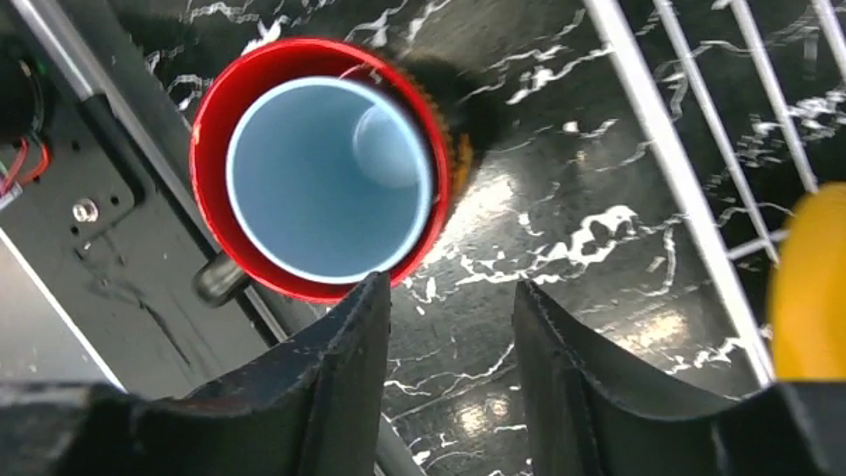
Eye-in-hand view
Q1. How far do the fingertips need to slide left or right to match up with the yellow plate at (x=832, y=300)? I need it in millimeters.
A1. 140 mm to the right

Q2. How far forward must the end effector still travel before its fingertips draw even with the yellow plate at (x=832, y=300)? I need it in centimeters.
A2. 2.2 cm

